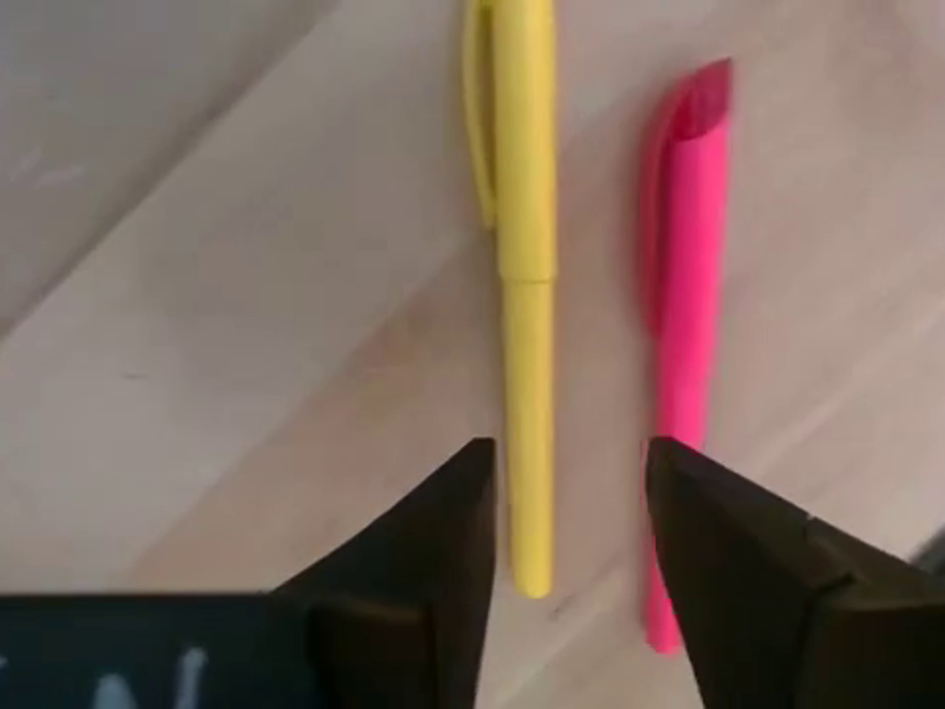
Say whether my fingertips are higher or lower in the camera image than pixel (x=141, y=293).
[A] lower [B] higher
[A]
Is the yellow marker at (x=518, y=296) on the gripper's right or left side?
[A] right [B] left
[B]
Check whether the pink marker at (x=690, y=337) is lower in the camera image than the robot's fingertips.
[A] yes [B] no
[B]
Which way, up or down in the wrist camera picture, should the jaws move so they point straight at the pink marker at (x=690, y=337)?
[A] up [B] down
[A]
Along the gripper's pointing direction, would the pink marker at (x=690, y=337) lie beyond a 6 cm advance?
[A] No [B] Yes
[A]
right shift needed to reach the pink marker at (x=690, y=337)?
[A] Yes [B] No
[A]
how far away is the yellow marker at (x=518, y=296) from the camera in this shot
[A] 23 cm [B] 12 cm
[B]
